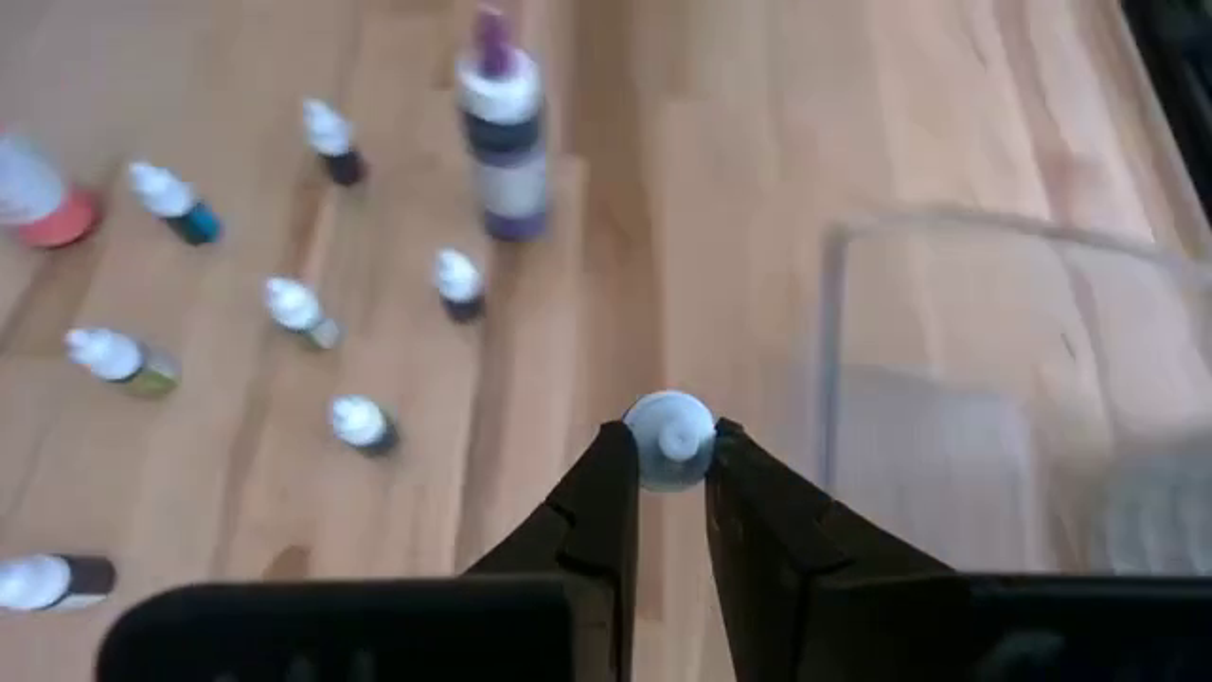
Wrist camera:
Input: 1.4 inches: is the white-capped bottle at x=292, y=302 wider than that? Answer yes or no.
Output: No.
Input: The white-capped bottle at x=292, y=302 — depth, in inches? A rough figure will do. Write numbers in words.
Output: Ten inches.
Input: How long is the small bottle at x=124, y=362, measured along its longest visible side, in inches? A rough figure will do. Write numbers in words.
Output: Two inches.
